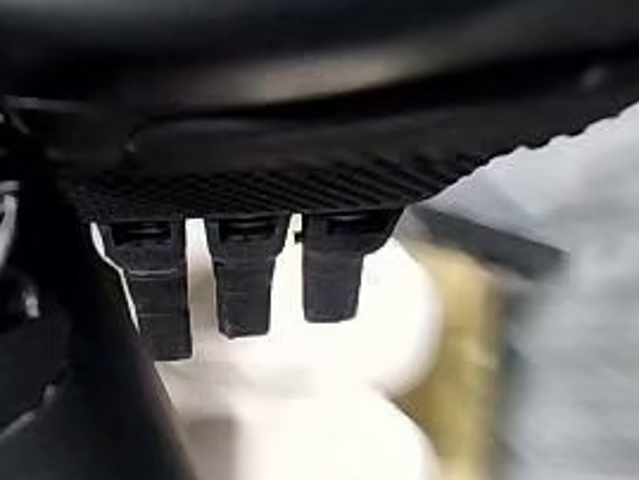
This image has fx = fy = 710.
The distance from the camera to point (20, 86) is 5.3 cm.
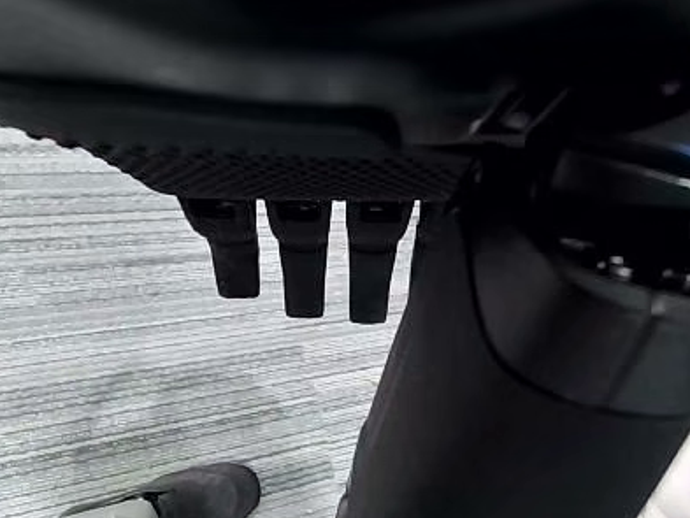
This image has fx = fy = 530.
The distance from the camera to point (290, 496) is 53.5 cm.
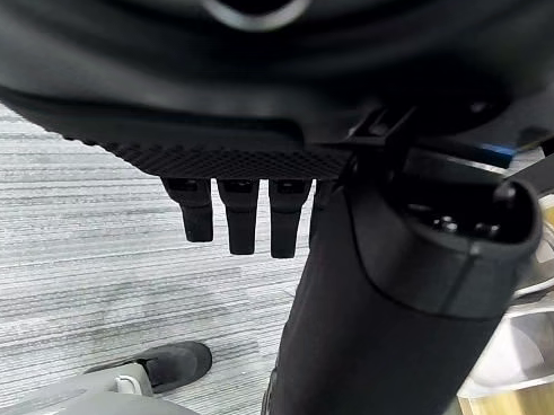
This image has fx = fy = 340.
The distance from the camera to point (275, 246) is 17.9 cm.
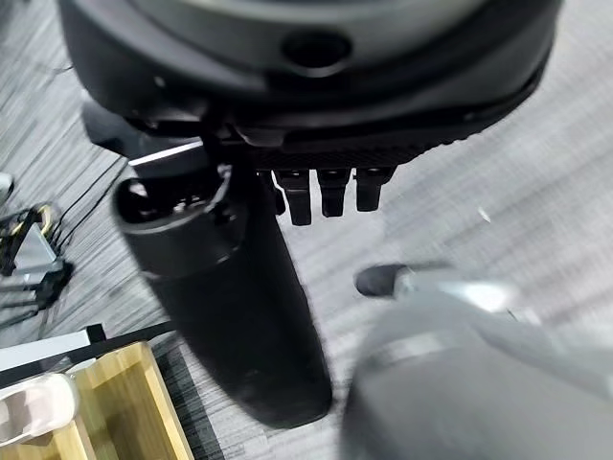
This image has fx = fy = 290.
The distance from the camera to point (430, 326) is 14.3 cm.
